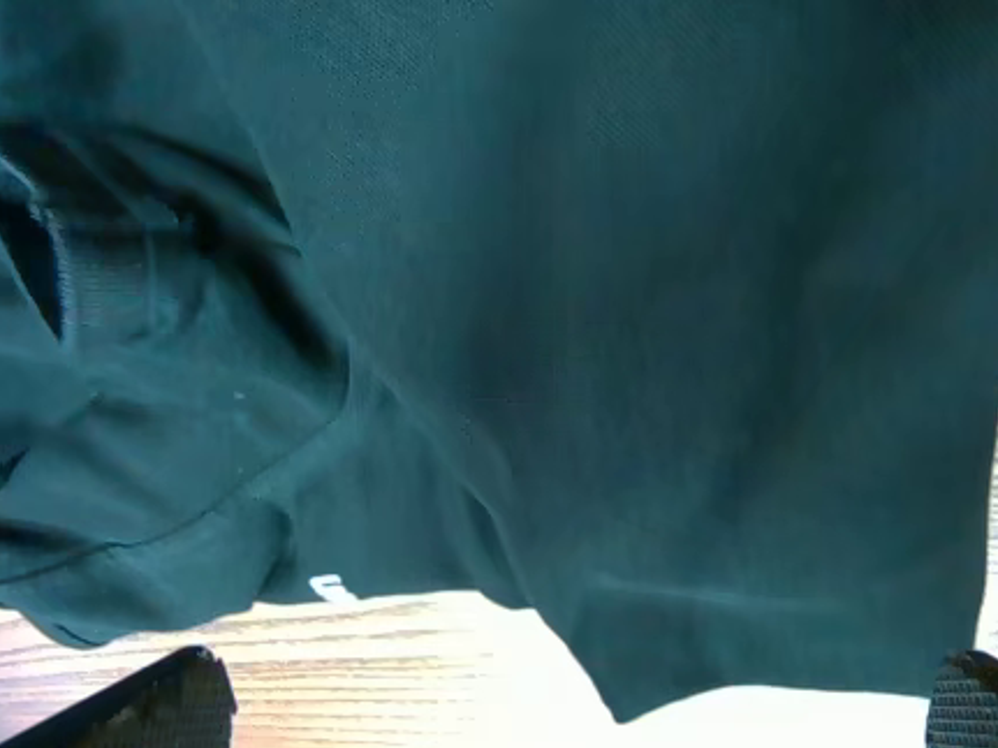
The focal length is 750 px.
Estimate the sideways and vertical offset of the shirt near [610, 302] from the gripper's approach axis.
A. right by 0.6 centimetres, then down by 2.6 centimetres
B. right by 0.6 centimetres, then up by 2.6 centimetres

B

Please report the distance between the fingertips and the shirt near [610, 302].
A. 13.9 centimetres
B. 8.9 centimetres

B

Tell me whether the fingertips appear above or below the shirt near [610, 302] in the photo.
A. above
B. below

B

